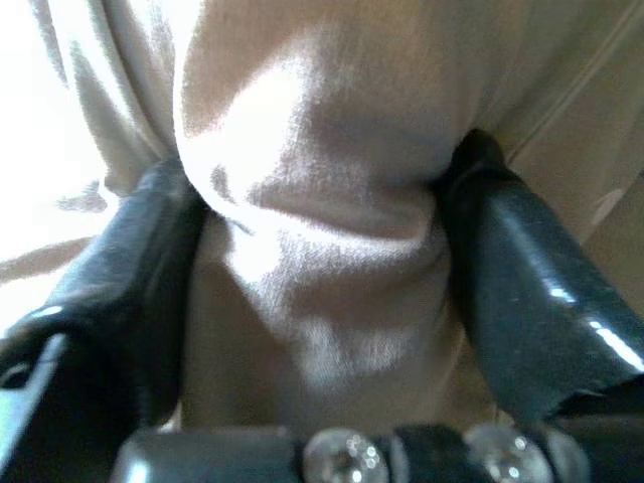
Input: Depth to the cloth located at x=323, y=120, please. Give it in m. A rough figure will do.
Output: Its depth is about 0.06 meters.
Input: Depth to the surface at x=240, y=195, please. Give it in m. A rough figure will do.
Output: Its depth is about 0.06 meters.
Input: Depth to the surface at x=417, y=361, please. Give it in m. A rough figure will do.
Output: Its depth is about 0.07 meters.
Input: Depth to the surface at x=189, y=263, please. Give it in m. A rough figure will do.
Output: Its depth is about 0.07 meters.
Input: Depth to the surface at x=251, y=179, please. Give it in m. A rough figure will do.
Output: Its depth is about 0.06 meters.
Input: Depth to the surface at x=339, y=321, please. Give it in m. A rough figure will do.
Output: Its depth is about 0.06 meters.
